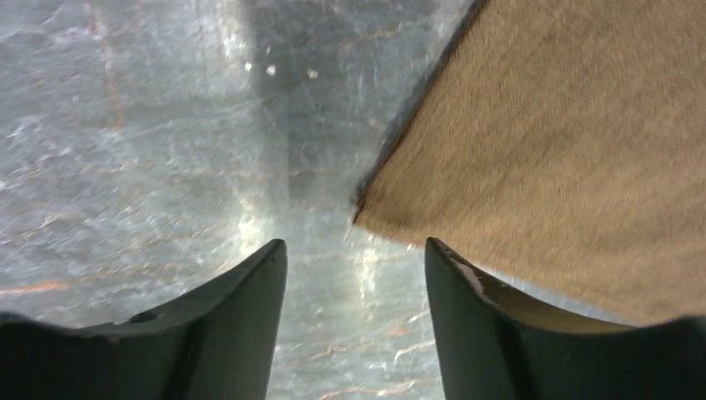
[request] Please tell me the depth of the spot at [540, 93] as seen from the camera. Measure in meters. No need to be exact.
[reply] 0.13 meters
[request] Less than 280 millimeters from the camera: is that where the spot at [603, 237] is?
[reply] yes
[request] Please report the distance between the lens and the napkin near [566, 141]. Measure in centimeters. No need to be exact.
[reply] 14 centimeters
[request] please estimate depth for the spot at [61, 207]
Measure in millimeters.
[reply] 151 millimeters
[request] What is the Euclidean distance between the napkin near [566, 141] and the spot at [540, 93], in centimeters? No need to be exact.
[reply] 3 centimeters
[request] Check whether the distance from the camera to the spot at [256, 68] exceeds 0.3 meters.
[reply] no
